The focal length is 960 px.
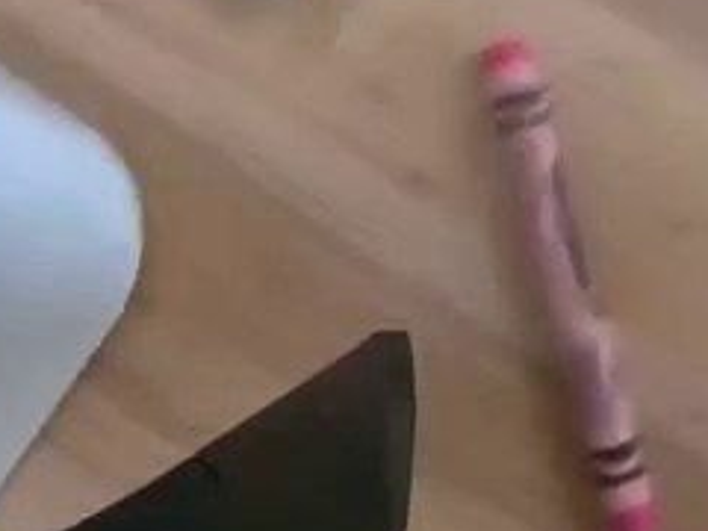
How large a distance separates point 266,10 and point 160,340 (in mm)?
61

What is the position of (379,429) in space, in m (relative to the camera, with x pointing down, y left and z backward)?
(0.014, -0.003, -0.087)

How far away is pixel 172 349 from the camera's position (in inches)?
7.00

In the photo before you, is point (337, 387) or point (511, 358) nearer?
point (337, 387)

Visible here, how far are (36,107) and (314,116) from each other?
4.4 cm

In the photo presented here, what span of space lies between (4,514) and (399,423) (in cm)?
11.4

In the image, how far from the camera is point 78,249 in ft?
0.512

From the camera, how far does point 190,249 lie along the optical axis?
0.581 feet

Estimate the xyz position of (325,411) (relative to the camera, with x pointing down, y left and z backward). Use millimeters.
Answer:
(12, 2, -84)

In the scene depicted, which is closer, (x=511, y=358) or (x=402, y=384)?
(x=402, y=384)

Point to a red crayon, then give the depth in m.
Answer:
(564, 299), 0.160 m

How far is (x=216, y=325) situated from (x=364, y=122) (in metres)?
0.044

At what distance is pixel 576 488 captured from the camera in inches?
6.33

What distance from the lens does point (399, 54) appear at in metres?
0.168

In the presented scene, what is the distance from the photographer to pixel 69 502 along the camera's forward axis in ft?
0.600

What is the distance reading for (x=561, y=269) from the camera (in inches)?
6.30

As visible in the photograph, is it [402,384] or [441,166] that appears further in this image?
[441,166]

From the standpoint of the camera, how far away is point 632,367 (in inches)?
6.24
